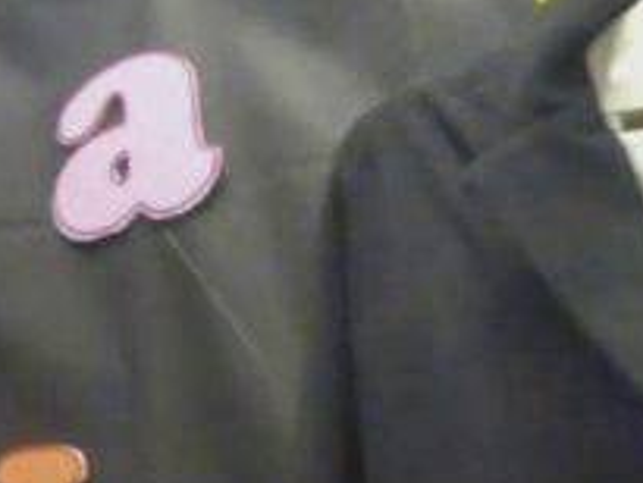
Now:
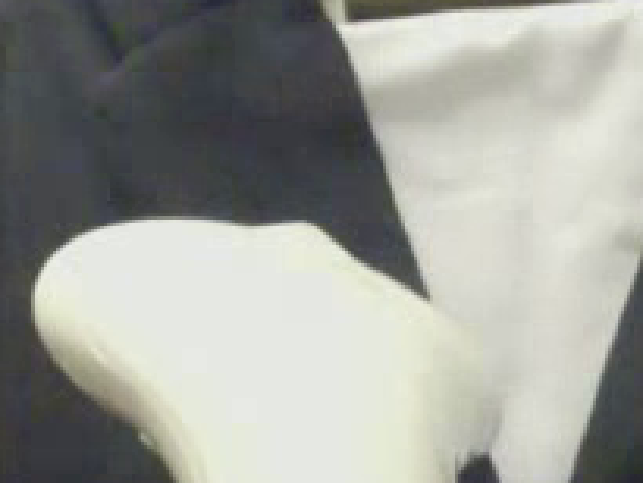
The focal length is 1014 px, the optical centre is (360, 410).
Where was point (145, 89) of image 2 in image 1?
[493, 179]
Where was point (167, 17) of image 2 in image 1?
[506, 128]
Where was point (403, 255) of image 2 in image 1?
out of view
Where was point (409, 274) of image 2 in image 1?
out of view
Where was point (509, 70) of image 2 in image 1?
out of view
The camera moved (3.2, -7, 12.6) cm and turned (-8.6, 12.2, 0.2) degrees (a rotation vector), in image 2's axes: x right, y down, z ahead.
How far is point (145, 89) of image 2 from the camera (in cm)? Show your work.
Match in image 1: (493, 179)
Lens distortion: too large to triangulate
Depth by eye ≈ 26.4 cm
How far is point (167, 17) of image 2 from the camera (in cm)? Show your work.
Match in image 1: (506, 128)
Lens distortion: too large to triangulate
Depth by eye ≈ 27.3 cm
